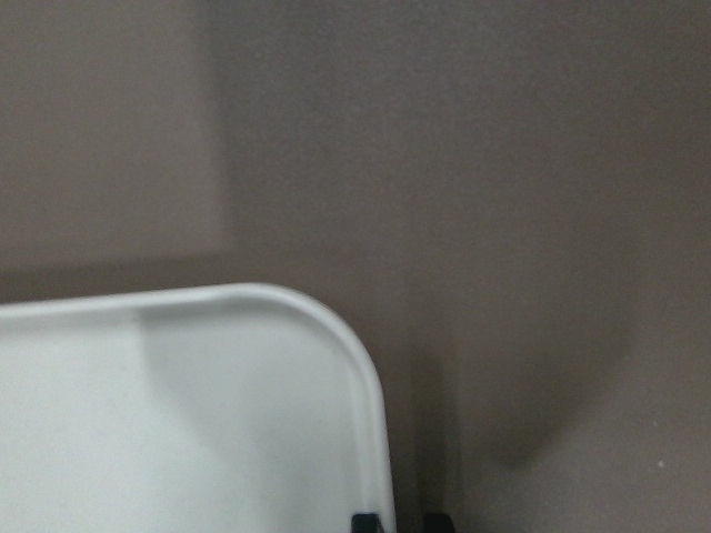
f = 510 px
The range from the camera to the spot at pixel (29,84) is 138 mm.
From the lens, the spot at pixel (349,129) is about 134 mm away.
From the lens, the spot at pixel (180,400) is about 151 mm away.
Judging by eye, the spot at pixel (642,451) is 145 mm from the camera.
The distance between the camera and the spot at pixel (34,49) comes out to 136 mm.
The camera depth at the spot at pixel (57,209) is 144 mm.
The spot at pixel (387,439) lies at roughly 149 mm from the camera.
